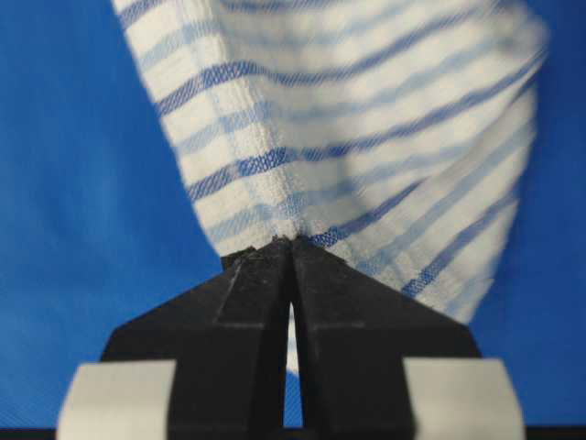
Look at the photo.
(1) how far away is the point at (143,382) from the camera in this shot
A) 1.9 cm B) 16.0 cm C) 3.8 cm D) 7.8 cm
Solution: D
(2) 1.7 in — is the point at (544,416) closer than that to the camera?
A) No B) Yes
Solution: A
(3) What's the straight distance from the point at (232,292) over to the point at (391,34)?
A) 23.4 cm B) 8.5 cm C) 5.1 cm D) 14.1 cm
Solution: D
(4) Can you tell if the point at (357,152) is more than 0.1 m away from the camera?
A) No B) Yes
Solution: B
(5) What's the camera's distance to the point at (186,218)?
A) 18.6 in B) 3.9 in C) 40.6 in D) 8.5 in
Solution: D
